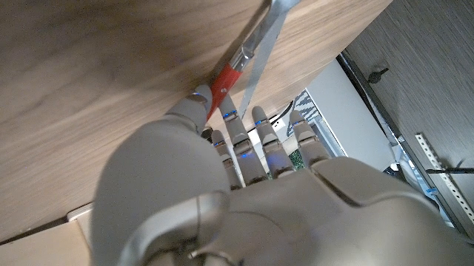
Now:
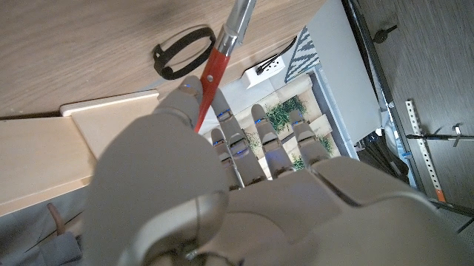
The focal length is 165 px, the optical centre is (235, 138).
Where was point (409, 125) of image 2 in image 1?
[426, 160]
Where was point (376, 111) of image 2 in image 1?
[386, 146]
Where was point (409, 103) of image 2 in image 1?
[420, 136]
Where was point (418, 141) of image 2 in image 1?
[441, 176]
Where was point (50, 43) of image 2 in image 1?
[60, 186]
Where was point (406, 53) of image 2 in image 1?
[404, 91]
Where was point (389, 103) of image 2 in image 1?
[398, 137]
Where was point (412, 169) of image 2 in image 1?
[443, 206]
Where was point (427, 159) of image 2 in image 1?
[458, 196]
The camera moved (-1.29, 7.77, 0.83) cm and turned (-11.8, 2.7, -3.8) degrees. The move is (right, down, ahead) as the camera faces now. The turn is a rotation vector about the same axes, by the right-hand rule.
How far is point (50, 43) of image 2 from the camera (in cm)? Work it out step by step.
Match in image 1: (60, 186)
Lens distortion: small, but non-square pixels can throw off triangulation
Estimated depth ≈ 15.0 cm
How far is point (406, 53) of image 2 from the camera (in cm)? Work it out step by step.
Match in image 1: (404, 91)
Lens distortion: small, but non-square pixels can throw off triangulation
Estimated depth ≈ 125.0 cm
